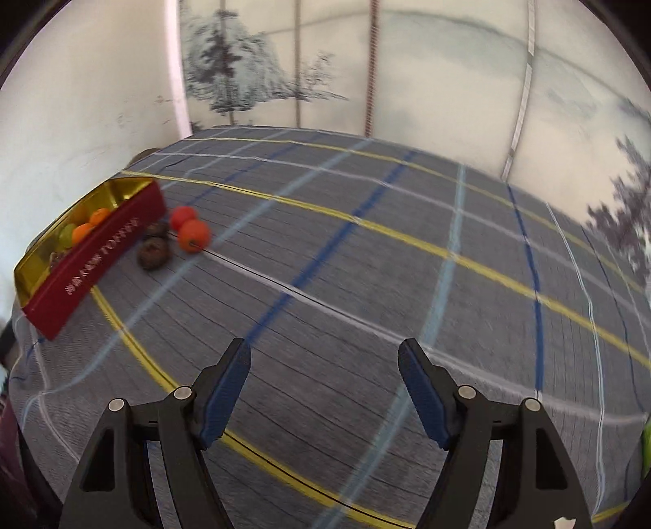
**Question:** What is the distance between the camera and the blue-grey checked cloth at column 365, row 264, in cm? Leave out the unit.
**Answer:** 21

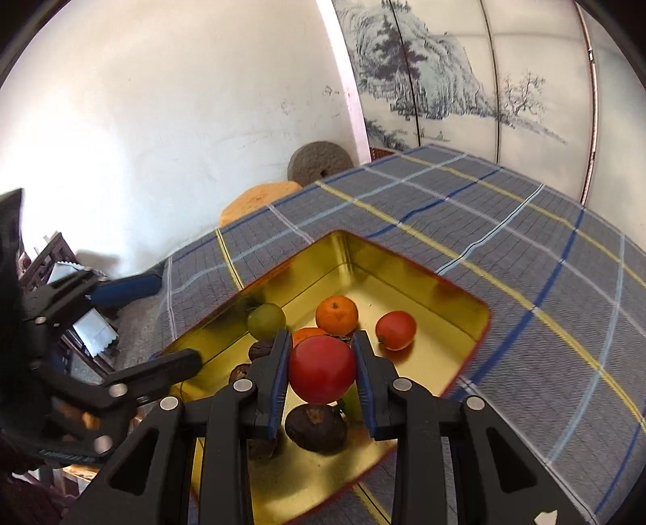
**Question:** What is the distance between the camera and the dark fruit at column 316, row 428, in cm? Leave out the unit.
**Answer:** 14

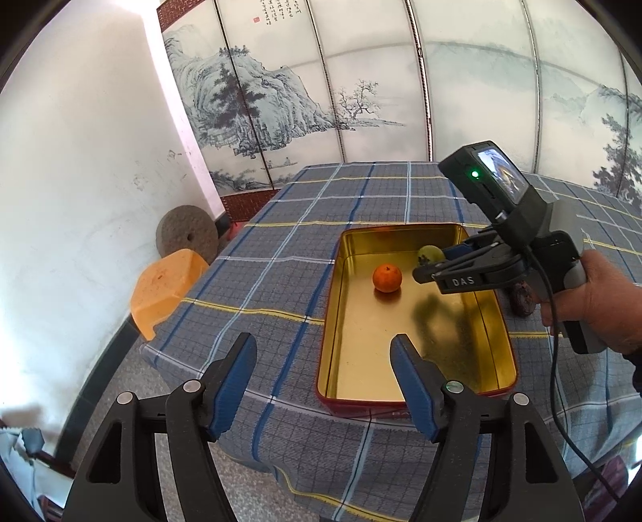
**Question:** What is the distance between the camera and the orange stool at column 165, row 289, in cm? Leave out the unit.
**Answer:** 70

